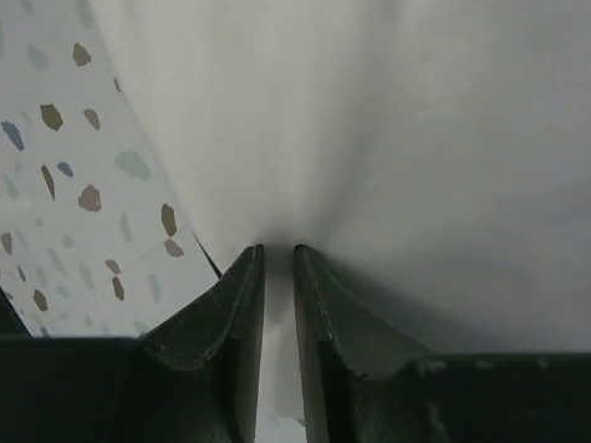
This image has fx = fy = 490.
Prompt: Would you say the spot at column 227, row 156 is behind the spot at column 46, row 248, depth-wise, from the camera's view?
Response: No

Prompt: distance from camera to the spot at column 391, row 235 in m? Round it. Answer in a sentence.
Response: In this image, the depth of the spot at column 391, row 235 is roughly 0.13 m.

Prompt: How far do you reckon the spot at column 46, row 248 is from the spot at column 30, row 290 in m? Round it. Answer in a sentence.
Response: A straight line from the spot at column 46, row 248 to the spot at column 30, row 290 would be 0.06 m long.

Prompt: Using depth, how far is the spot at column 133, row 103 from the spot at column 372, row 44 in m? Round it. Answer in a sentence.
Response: The vector from the spot at column 133, row 103 to the spot at column 372, row 44 has a length of 0.09 m.

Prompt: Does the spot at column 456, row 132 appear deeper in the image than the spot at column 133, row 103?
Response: No

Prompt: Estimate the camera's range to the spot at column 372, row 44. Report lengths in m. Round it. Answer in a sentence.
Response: The depth of the spot at column 372, row 44 is 0.11 m.

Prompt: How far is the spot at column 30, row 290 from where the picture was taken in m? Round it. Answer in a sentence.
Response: The depth of the spot at column 30, row 290 is 0.30 m.

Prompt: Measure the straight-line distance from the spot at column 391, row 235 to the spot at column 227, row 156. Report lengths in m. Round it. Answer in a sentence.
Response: Measured point to point, the spot at column 391, row 235 and the spot at column 227, row 156 are 0.06 m apart.

